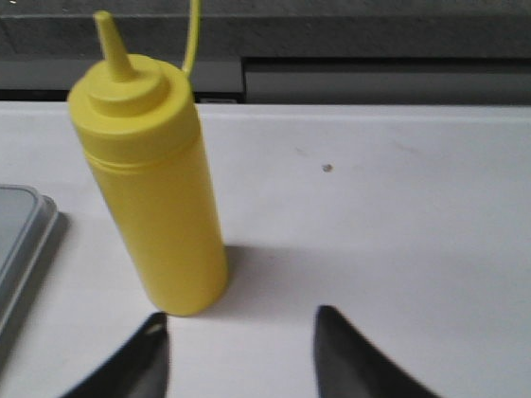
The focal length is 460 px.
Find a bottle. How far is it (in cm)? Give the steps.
Position in the image: (133, 113)
Edges: (95, 176), (203, 147)
Span in the image = √((203 - 95)² + (176 - 147)²) = 112 px
True span ≈ 5.5 cm
Depth = focal length × true span / span in the image = 460 × 5.5 / 112 = 22.6 cm
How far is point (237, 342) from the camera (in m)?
0.314
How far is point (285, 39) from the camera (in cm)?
42.1
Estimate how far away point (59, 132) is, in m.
0.474
